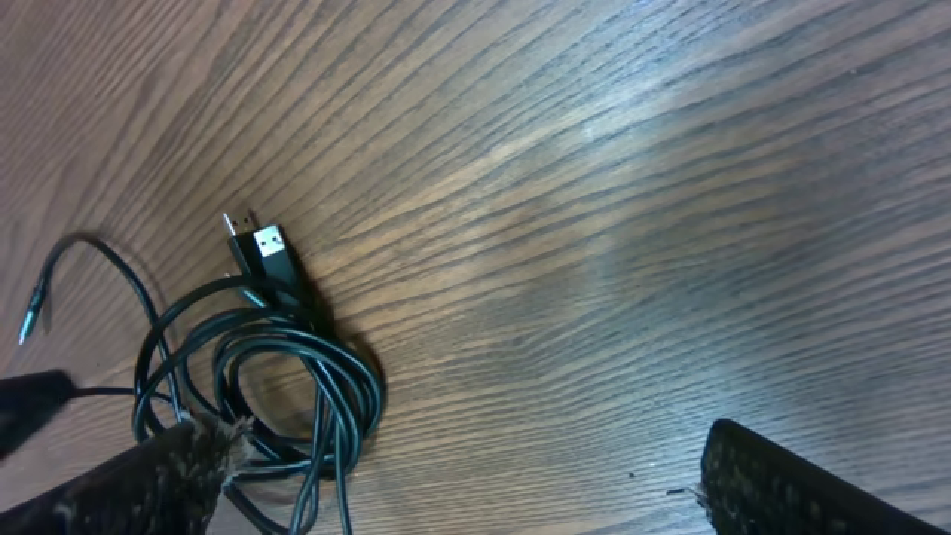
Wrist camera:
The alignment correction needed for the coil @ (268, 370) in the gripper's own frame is 12 centimetres to the left and 9 centimetres down.
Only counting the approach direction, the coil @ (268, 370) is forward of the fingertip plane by 15 centimetres.
